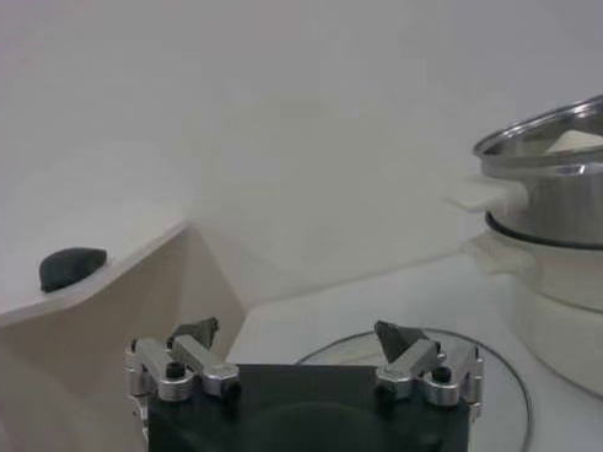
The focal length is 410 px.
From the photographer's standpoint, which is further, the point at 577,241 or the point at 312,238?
the point at 312,238

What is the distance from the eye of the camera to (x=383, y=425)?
0.129 metres

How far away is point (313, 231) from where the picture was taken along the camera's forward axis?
74.7cm

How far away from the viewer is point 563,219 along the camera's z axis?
32.2 cm

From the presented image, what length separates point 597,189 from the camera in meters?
0.293

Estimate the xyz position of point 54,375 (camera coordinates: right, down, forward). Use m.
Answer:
(-0.580, 0.350, 0.912)

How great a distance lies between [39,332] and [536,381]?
0.959 metres

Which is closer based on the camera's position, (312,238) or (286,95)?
(286,95)

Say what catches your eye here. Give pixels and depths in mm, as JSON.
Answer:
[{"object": "steamer", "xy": [599, 232], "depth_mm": 303}, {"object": "dark mouse", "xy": [71, 267], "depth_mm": 513}, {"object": "side desk", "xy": [22, 301], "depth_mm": 511}]

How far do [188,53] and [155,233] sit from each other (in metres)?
0.316

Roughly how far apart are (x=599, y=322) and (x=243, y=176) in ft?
1.821

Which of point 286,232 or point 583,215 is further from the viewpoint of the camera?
point 286,232

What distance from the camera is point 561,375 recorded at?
1.272ft

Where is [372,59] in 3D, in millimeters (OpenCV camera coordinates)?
(114, -268, 656)

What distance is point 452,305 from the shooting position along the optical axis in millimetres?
577

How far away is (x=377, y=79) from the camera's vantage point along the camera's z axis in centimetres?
66.4

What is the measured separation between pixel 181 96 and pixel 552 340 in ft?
2.120

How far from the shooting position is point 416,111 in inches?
26.41
